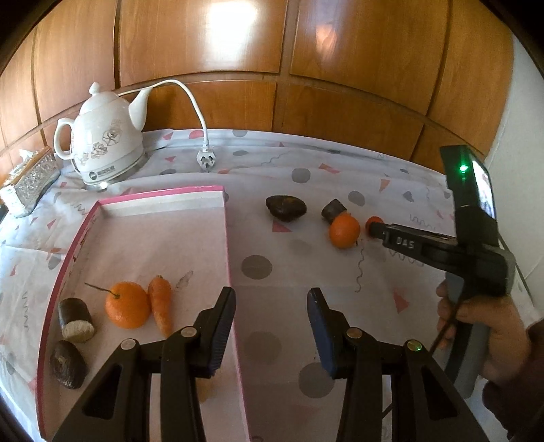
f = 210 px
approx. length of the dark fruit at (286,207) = 1.8 inches
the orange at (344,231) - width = 1.4 inches
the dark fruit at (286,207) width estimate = 1.3 inches
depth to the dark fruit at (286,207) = 9.5 inches
